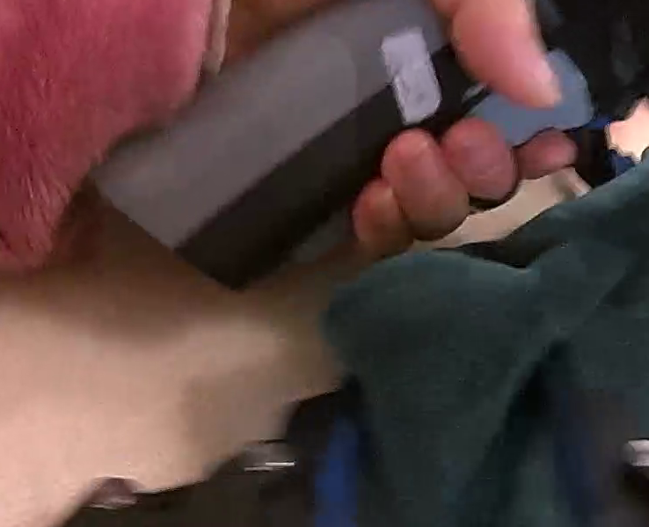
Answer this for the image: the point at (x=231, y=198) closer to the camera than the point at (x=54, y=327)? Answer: Yes
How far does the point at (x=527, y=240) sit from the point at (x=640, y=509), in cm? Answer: 8.1
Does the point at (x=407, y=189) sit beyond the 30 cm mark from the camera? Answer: No
